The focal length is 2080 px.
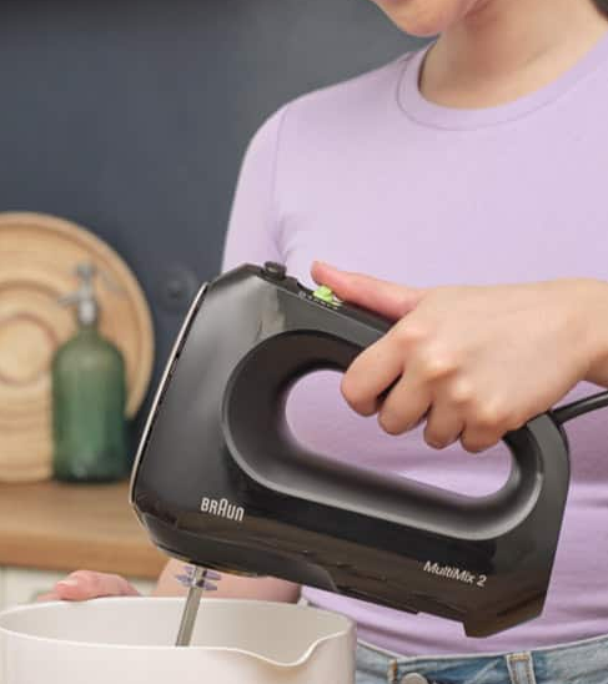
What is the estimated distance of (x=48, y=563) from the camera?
230 cm

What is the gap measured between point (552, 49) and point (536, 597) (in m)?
0.49

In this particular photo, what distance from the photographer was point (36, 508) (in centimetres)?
255

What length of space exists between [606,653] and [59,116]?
78.0 inches

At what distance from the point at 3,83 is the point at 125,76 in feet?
0.78

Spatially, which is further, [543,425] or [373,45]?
[373,45]

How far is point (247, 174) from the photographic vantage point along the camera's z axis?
5.02ft

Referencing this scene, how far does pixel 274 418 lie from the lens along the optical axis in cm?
101

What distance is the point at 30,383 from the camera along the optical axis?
9.63ft

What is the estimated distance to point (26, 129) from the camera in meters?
3.13

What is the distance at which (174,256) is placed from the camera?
2.97 m

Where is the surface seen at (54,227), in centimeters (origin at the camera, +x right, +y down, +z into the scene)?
(-36, -16, 297)

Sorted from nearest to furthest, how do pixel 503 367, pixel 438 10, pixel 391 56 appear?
pixel 503 367 < pixel 438 10 < pixel 391 56

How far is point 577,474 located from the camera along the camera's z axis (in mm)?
1295

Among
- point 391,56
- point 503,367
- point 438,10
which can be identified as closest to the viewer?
point 503,367

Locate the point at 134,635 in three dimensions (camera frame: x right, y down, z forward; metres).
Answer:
(-0.09, 0.16, 1.14)

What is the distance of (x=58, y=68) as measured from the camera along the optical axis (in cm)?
309

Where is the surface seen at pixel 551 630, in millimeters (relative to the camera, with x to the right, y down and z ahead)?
(152, 178, 1282)

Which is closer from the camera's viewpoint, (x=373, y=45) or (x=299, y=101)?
(x=299, y=101)

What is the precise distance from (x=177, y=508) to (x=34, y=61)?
86.8 inches

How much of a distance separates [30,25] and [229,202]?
465 millimetres

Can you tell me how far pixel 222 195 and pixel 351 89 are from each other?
1.43 m

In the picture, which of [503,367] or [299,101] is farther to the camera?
[299,101]
